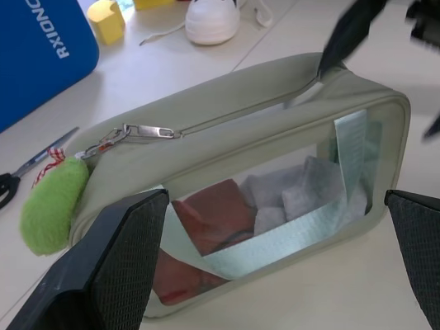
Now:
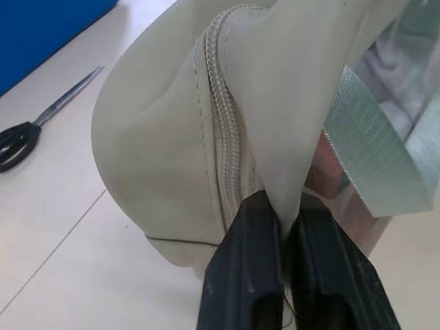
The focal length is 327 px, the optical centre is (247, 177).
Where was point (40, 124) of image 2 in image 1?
[19, 176]
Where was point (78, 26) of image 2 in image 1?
[57, 89]
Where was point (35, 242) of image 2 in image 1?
[16, 279]
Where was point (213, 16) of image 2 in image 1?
[179, 136]
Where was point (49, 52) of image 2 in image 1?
[28, 110]
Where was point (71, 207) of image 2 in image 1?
hidden
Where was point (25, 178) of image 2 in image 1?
[5, 223]
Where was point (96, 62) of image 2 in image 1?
[72, 122]
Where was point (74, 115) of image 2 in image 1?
hidden
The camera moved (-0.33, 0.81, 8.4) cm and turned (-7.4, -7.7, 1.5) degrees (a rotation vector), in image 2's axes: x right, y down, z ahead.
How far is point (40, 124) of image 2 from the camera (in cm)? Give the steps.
Match in image 1: (19, 176)
Lens distortion: small
Without the rotation = (19, 176) rotated by (7.4, 7.7, -1.5) degrees = (77, 140)
Shift in x = 77 - 40 = 37 px
Pixels from centre = 77 - 247 = -170 px
Depth = (focal length · move right - pixels from centre · move ahead) / shift = (327 · (-0.33) - (-170) · 8.4) / 37 = (-107.91 - (-1428)) / 37 = 1320.09 / 37 = 35.7 cm
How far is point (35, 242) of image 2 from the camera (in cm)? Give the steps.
Match in image 1: (16, 279)
Lens distortion: small
Without the rotation = (16, 279) rotated by (7.4, 7.7, -1.5) degrees = (84, 233)
Shift in x = 84 - 35 = 49 px
Pixels from centre = 84 - 247 = -163 px
Depth = (focal length · move right - pixels from centre · move ahead) / shift = (327 · (-0.33) - (-163) · 8.4) / 49 = (-107.91 - (-1369.2)) / 49 = 1261.29 / 49 = 25.7 cm
